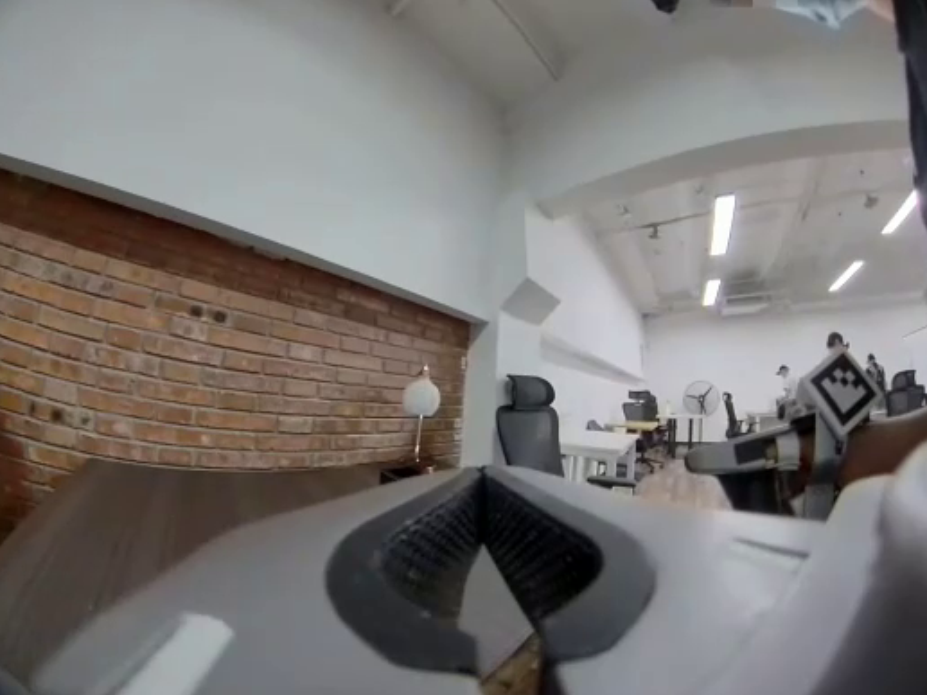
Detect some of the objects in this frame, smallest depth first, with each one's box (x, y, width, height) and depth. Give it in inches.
1. white globe lamp: [402, 365, 38, 97]; 34.8 in
2. black office chair: [496, 375, 140, 113]; 45.9 in
3. white desk: [561, 431, 75, 50]; 64.6 in
4. black office chair: [622, 390, 46, 81]; 138.9 in
5. white electric fan: [683, 381, 37, 36]; 165.9 in

